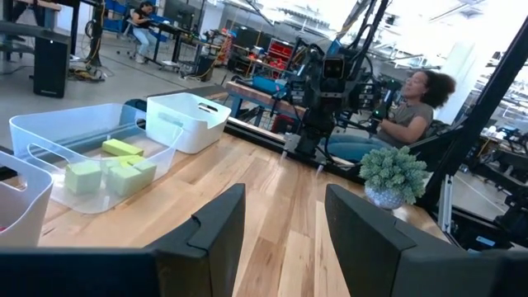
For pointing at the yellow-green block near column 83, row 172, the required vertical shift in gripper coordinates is down.
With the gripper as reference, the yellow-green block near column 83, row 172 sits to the left.
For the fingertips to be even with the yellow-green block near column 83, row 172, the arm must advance 0.168 m.
